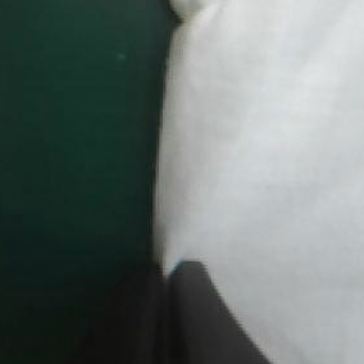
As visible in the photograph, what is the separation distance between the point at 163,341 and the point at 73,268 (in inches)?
0.97

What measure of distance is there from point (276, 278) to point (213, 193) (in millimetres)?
22

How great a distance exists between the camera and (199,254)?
0.399ft

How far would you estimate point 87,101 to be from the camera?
0.114 m

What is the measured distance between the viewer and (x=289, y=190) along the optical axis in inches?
4.79

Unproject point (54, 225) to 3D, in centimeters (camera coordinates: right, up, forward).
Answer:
(-2.4, -0.8, 11.8)

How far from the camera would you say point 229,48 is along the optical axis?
11.4 cm

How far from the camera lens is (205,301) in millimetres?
100

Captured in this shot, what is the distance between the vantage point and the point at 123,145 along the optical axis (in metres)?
0.116

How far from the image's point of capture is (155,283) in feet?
0.349

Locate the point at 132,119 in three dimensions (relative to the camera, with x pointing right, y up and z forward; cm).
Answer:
(-0.9, 1.1, 11.5)

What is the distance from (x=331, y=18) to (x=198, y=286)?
5.6 centimetres

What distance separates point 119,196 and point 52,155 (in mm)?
15

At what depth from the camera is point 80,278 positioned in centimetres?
12.1

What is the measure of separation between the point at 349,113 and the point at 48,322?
0.230 feet

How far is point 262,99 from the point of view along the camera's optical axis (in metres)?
0.117

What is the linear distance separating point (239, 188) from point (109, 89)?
3.1 cm

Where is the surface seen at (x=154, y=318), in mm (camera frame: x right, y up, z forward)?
(-4, -21, 97)
